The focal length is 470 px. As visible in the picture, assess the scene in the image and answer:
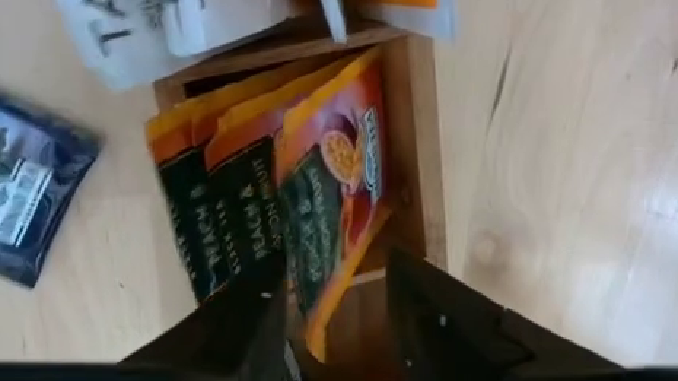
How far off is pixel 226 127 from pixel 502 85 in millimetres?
133

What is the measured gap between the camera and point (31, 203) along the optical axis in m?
0.155

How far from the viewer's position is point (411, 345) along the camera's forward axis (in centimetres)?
9.7

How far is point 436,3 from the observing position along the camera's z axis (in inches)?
3.86

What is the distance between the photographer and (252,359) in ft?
0.197

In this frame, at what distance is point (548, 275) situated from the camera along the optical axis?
0.809 ft

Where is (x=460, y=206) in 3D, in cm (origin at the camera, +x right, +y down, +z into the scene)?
(5.3, 0.7, 21.5)

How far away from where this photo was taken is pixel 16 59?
0.468 ft

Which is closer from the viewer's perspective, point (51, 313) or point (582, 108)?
point (51, 313)

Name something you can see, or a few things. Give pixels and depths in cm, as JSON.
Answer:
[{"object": "wooden tray", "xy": [407, 137], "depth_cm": 14.3}]

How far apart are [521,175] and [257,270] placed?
163mm

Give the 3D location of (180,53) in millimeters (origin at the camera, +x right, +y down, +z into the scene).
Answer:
(-33, -28, 94)

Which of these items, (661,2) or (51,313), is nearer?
(51,313)

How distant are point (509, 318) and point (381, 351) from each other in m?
0.149

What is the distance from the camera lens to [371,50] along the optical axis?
134mm

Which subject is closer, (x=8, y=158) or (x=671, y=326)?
(x=8, y=158)

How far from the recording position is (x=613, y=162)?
23.2 cm

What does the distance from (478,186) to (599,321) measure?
4.85 inches
